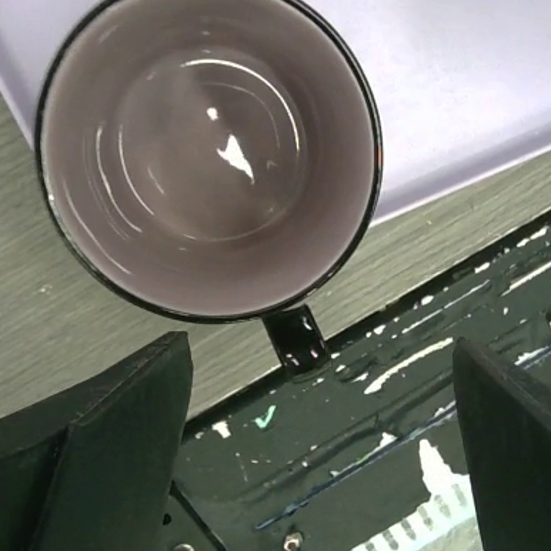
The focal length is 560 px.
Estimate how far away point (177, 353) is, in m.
0.133
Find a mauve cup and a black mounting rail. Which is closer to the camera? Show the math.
Mauve cup: pixel (207, 144), depth ≈ 21.6 cm
Black mounting rail: pixel (514, 339), depth ≈ 28.3 cm
Depths: 21.6 < 28.3
Closer to the camera: mauve cup
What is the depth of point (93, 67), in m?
0.152
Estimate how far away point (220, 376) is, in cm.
25.6
